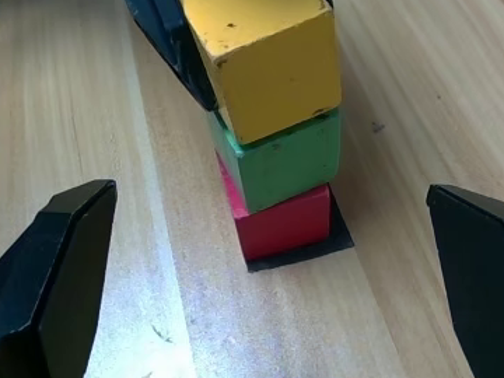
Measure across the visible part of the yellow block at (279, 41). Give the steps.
Actual size ≈ 4.2 cm
Endpoints: (206, 68), (334, 21)
Size in pixels = √((334 - 206)² + (68 - 21)²) = 136 px
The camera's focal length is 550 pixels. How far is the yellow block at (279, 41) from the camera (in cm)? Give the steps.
Distance from the camera = focal length · actual size / size in pixels = 550 · 4.2 / 136 = 17.0 cm
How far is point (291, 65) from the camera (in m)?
0.175
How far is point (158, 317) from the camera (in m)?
0.245
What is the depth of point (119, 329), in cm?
24.5
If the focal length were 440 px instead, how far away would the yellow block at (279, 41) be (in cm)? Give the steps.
Distance from the camera = focal length · actual size / size in pixels = 440 · 4.2 / 136 = 13.6 cm
